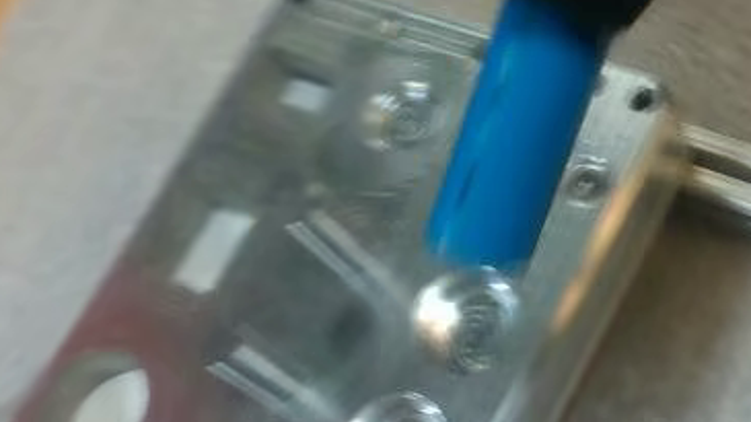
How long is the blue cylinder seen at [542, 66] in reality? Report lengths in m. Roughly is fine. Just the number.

0.04

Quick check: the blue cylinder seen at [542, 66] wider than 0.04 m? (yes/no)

No

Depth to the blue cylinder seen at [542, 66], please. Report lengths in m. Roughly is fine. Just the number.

0.17

